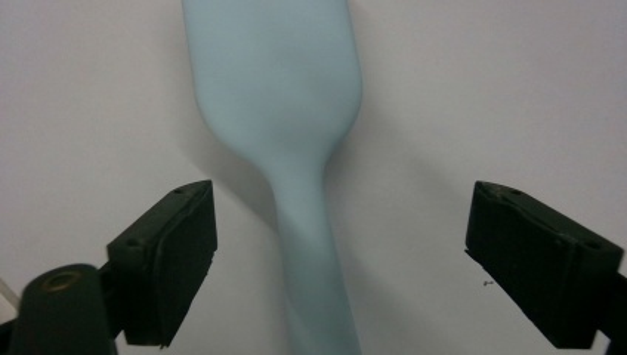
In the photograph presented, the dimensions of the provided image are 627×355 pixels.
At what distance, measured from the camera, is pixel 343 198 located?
161 millimetres

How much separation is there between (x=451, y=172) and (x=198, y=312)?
0.142m

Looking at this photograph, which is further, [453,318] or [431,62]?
[431,62]

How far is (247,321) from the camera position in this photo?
14.7 centimetres

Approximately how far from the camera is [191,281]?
76 millimetres

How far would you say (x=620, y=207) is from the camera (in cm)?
17.1

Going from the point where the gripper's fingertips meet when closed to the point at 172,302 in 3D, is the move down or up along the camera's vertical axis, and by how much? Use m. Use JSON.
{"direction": "down", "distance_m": 0.020}

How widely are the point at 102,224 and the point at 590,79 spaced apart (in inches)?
10.82

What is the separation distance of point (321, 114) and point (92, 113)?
119 mm

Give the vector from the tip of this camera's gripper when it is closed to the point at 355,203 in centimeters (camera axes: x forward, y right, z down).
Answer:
(4.9, 1.3, 0.7)

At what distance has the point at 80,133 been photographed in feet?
0.520

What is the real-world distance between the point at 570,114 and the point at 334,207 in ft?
0.475

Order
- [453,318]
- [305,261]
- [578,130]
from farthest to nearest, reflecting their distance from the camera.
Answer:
[578,130] → [453,318] → [305,261]

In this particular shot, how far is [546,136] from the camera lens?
176mm

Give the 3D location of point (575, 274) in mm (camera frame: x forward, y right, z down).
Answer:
(64, 53, 20)

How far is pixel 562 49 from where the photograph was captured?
188 mm

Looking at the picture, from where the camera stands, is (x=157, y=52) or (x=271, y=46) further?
(x=157, y=52)

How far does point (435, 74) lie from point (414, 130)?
0.119ft

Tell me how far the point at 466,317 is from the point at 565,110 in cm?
12.9

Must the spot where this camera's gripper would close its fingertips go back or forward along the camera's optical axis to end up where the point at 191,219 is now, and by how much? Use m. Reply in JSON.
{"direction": "back", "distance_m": 0.034}

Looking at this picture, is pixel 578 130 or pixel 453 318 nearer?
pixel 453 318

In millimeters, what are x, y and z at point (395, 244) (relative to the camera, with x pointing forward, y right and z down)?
(158, 41, 34)

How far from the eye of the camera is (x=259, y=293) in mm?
150

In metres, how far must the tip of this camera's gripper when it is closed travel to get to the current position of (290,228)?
0.027

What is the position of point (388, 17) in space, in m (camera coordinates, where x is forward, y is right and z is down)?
(0.185, 0.043, -0.092)

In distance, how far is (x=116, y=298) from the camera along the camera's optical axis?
0.197 ft

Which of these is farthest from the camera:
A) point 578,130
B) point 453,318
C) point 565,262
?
point 578,130
